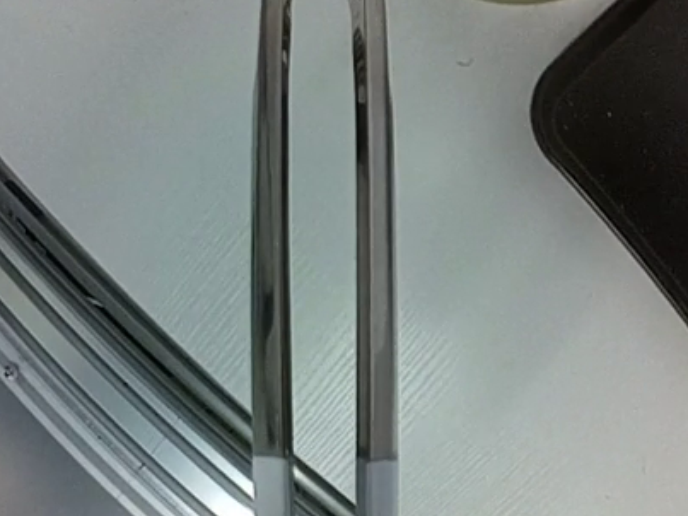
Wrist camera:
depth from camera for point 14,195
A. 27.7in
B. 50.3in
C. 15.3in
C
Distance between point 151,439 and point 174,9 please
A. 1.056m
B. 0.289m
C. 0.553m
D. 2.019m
B
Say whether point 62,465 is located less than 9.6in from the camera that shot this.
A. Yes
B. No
B
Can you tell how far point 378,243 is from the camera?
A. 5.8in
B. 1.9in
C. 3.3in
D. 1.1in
C
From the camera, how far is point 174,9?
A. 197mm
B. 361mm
B
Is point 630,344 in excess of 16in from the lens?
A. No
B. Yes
A
